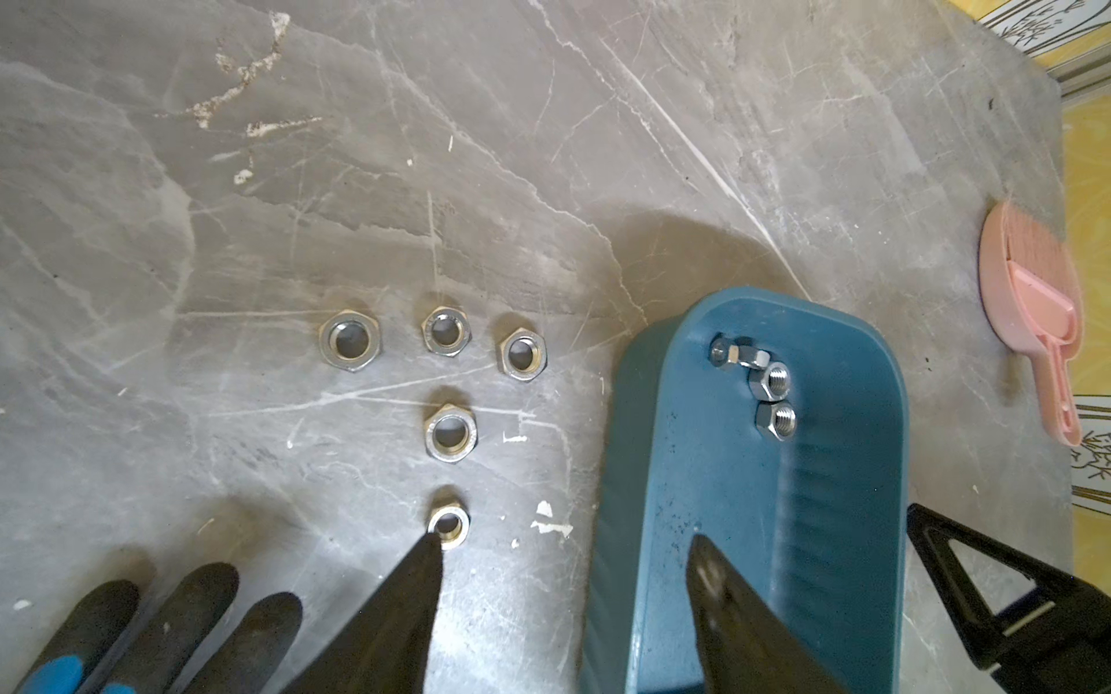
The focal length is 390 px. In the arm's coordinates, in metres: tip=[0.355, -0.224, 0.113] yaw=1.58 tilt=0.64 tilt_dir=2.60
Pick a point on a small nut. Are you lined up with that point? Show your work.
Small nut: at (522, 350)
Spot straight below the gripper: (480, 457)
Gap right in the image ~ 0.021 m
Gap up in the image ~ 0.050 m
Image right, in the arm's axes = (cos(yaw), sin(yaw)) = (cos(1.58), sin(1.58)) = (-0.009, 1.000)
Image up, in the arm's axes = (-sin(yaw), cos(yaw)) = (-1.000, -0.009)
Move = gap right * image right + gap up * image up = 0.021 * (-0.009, 1.000) + 0.050 * (-1.000, -0.009) = (-0.050, 0.021) m
Target = tip + move = (0.355, -0.224) + (-0.050, 0.021) = (0.305, -0.203) m
Distance to move = sqrt((-0.050)**2 + 0.021**2) = 0.054 m
Lined up (within 0.02 m)? 0.054 >= 0.02, so no
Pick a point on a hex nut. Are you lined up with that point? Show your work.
Hex nut: at (445, 314)
Spot straight below the gripper: (480, 457)
Gap right in the image ~ -0.018 m
Gap up in the image ~ 0.066 m
Image right, in the arm's axes = (cos(yaw), sin(yaw)) = (cos(1.58), sin(1.58)) = (-0.009, 1.000)
Image up, in the arm's axes = (-sin(yaw), cos(yaw)) = (-1.000, -0.009)
Move = gap right * image right + gap up * image up = -0.018 * (-0.009, 1.000) + 0.066 * (-1.000, -0.009) = (-0.066, -0.019) m
Target = tip + move = (0.355, -0.224) + (-0.066, -0.019) = (0.289, -0.243) m
Distance to move = sqrt((-0.066)**2 + (-0.019)**2) = 0.069 m
Lined up (within 0.02 m)? 0.069 >= 0.02, so no
